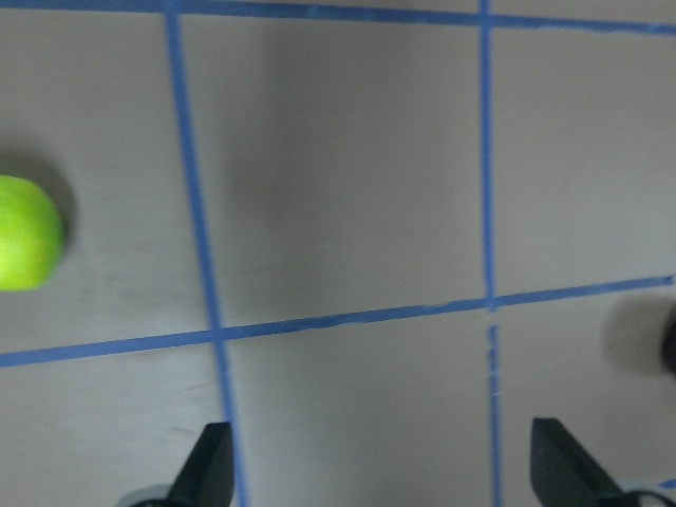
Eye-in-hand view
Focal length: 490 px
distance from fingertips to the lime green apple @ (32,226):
9.5 in
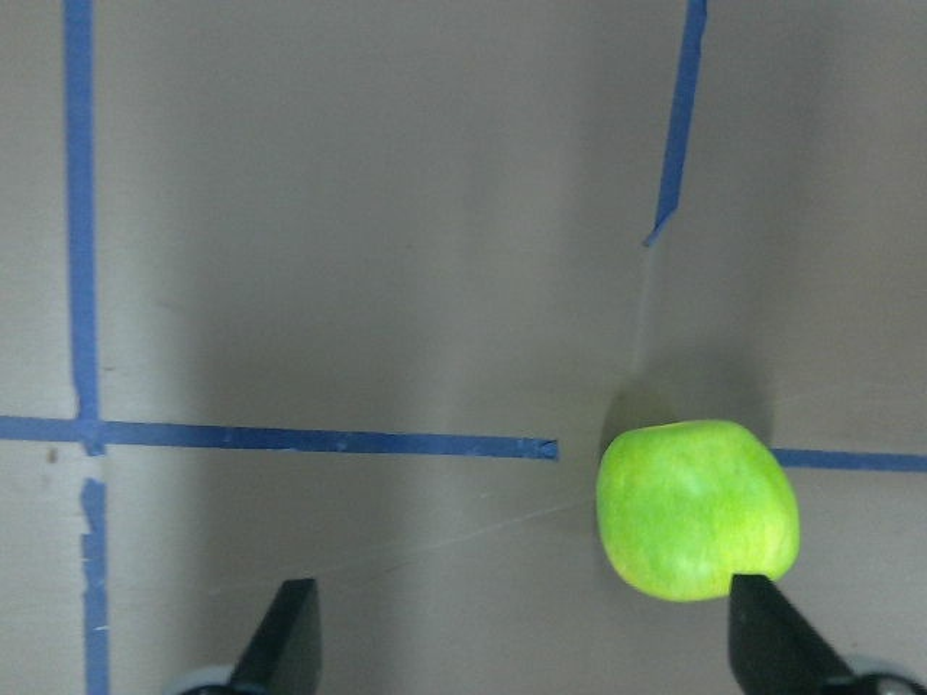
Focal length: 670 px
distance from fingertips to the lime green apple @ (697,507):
5.8 in
